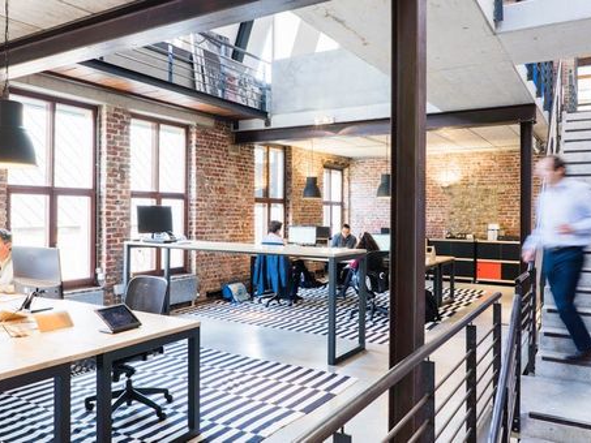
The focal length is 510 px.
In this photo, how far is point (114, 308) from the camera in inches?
122

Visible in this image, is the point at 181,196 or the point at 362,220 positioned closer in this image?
the point at 181,196

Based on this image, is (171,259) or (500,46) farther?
(171,259)

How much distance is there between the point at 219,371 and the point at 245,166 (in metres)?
4.92

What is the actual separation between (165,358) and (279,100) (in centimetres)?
479

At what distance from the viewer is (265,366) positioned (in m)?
4.76

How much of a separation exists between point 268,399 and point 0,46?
12.0ft

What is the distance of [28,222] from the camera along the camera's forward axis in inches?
224

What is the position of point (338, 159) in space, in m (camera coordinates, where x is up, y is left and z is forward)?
(1.45, -0.98, 12.16)

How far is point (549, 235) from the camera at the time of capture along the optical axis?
4.01 m

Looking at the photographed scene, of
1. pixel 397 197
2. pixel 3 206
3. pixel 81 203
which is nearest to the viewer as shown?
pixel 397 197

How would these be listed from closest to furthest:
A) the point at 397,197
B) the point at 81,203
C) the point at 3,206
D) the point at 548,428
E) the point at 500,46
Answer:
the point at 397,197
the point at 548,428
the point at 500,46
the point at 3,206
the point at 81,203

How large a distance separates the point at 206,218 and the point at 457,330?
6.09 meters

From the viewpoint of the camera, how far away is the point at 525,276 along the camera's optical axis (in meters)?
3.48

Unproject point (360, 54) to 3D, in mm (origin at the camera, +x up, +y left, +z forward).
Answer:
(1436, -550, 4481)

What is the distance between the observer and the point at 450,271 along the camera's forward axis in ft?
29.2

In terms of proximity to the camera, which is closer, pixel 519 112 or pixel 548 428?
pixel 548 428

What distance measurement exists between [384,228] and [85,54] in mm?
8387

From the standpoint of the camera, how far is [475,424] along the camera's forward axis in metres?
2.65

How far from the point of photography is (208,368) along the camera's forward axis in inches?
185

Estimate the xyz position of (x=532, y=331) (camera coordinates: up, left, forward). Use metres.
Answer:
(-0.82, -1.75, 4.01)

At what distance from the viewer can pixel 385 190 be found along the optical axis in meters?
10.2

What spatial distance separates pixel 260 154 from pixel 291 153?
864 millimetres
